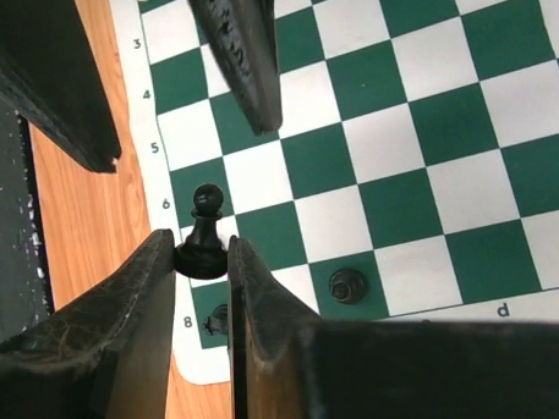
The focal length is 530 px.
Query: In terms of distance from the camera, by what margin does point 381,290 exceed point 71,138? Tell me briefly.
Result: 7.0 in farther.
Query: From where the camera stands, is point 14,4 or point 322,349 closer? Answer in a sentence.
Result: That would be point 322,349.
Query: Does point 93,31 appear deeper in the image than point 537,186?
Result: Yes.
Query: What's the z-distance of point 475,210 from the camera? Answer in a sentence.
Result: Its depth is about 11.2 in.
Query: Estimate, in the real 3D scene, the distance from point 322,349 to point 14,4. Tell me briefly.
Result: About 4.0 in apart.
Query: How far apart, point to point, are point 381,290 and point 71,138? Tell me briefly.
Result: Roughly 8.4 in.
